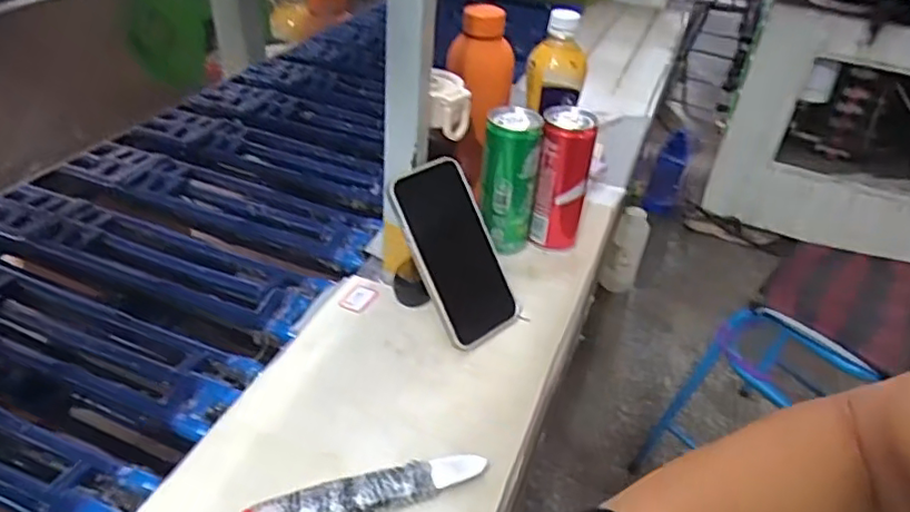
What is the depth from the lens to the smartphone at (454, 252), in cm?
58.0
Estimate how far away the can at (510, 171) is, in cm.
66.1
